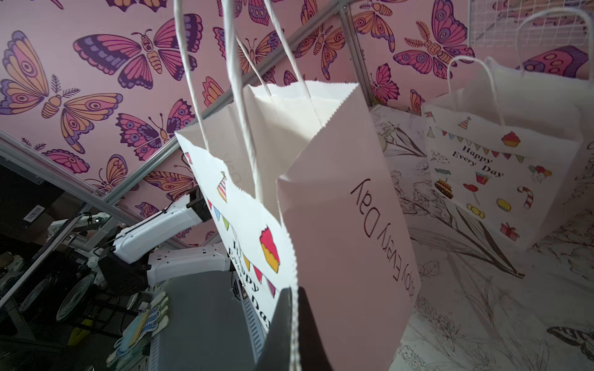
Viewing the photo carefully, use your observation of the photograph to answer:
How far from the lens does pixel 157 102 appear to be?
2.110ft

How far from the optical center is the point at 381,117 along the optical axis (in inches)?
32.89

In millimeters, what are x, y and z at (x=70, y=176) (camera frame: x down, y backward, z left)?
(-17, -629, 670)

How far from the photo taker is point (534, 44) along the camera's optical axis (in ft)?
1.383

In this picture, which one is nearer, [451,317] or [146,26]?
[451,317]

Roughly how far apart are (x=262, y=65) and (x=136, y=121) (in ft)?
1.415

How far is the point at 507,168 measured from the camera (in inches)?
13.29

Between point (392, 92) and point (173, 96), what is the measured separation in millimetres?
796

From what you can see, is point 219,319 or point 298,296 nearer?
point 298,296

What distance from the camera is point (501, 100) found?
35.9 centimetres

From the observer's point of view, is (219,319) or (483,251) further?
(219,319)

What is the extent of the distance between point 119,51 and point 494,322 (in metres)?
1.021

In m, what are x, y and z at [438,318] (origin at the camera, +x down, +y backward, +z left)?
(0.252, -0.412, -0.291)

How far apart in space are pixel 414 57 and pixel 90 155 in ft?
3.388

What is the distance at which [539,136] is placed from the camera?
10.65 inches

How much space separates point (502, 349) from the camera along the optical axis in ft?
1.151

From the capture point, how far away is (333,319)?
101 millimetres

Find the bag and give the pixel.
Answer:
(337,209)
